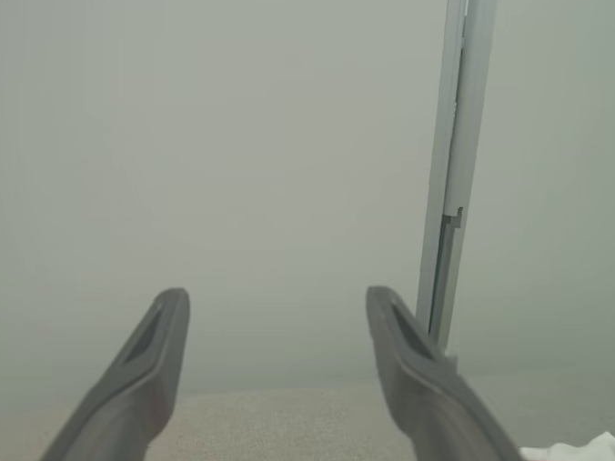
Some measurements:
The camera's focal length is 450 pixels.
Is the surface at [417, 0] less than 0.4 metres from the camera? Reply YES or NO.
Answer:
NO.
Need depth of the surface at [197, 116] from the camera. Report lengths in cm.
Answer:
63.4 centimetres.
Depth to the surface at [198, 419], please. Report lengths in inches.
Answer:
15.9 inches.
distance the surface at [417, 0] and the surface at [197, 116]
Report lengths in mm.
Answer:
349 millimetres.
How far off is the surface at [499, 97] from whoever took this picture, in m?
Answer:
0.718 metres.
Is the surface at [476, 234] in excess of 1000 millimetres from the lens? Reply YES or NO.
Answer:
NO.
